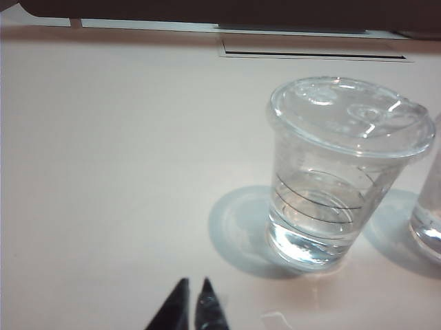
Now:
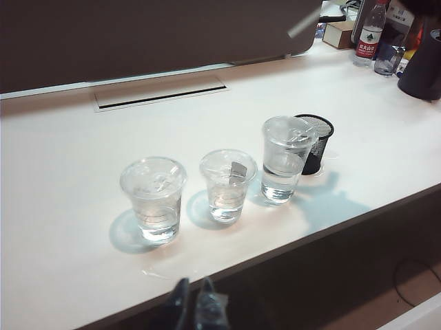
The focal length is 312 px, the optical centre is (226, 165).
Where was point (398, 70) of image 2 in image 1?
out of view
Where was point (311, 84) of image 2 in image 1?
out of view
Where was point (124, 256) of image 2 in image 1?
[230, 272]
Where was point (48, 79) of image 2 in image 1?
[173, 11]
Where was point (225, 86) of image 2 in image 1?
[404, 57]
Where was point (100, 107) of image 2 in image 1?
[227, 52]
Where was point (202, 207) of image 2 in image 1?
[390, 220]
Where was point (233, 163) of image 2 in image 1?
out of view
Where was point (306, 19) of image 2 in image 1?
out of view
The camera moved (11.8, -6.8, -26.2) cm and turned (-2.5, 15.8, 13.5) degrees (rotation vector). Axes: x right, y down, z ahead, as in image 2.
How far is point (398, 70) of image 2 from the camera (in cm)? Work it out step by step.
Match in image 1: out of view, so can't triangulate
Depth by eye ≈ 110.9 cm
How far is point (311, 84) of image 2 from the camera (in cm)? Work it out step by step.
Match in image 1: out of view, so can't triangulate
Depth by eye ≈ 102.5 cm
